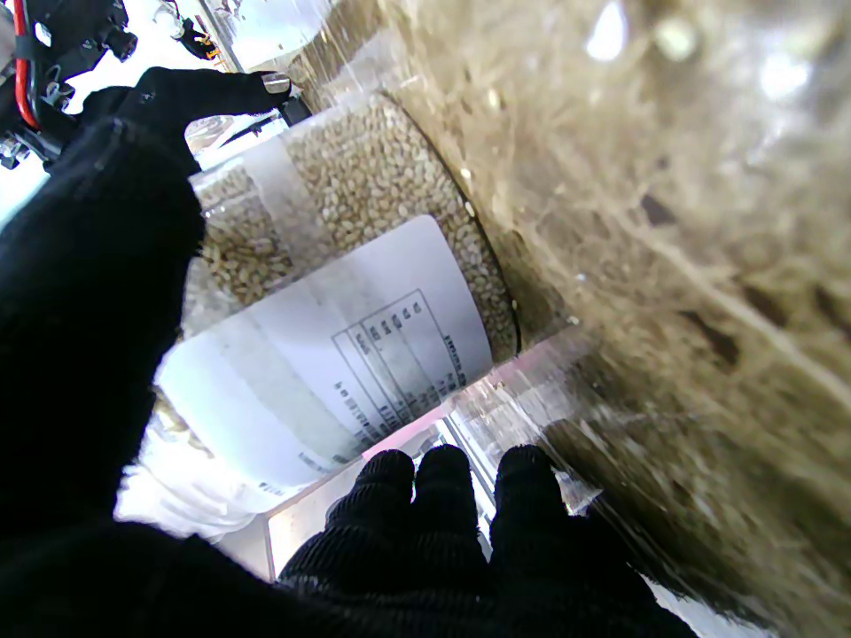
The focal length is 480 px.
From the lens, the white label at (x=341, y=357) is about 3.8 in away.
